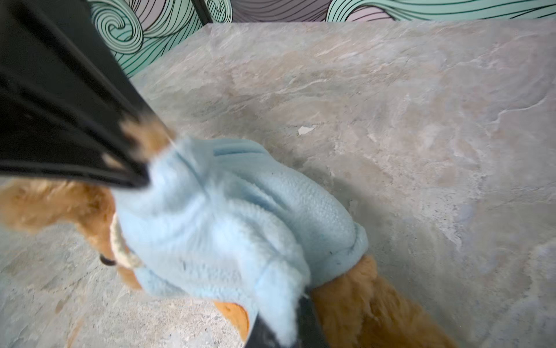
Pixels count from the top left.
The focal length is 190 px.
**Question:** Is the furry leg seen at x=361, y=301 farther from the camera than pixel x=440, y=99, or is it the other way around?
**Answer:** Probably pixel x=440, y=99.

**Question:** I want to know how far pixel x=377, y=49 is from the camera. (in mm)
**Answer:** 338 mm or so.

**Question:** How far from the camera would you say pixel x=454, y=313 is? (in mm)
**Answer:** I'd say 133 mm.

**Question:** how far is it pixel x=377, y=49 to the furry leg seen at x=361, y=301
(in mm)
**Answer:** The distance is about 374 mm.

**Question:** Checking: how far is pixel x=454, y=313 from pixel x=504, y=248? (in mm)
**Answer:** I get 62 mm.

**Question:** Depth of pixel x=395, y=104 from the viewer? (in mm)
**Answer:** Its depth is about 255 mm.

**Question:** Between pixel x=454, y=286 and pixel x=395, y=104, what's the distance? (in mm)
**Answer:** It's about 197 mm.

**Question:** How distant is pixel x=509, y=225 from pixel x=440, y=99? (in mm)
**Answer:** Looks like 153 mm.

